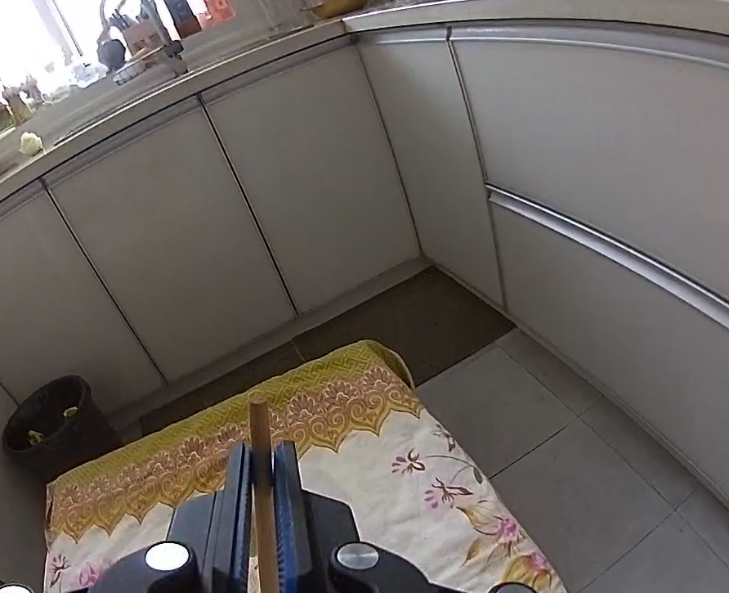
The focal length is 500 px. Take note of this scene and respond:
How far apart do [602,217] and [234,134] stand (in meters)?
0.804

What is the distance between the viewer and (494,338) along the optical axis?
122.8cm

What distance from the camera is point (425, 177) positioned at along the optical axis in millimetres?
1211

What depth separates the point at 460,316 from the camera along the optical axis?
1332 millimetres

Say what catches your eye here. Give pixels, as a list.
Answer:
- wooden chopstick (264,532)

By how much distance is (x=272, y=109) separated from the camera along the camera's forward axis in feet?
3.638

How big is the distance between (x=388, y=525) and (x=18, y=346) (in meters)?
1.026

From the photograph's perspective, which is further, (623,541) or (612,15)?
(623,541)

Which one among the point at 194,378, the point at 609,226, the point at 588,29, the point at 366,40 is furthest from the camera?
the point at 194,378

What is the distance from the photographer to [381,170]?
1.301 meters

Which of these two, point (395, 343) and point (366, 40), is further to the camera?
point (395, 343)

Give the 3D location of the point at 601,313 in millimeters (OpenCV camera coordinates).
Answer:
(421, 22, 817)

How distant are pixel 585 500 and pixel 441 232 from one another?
0.740m

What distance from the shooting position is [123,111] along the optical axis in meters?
0.950

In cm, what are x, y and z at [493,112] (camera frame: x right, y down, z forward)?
(23.8, -32.4, 83.6)

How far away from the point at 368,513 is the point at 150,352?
33.86 inches

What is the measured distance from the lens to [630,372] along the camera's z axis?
0.800 metres

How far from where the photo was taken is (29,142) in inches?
44.11
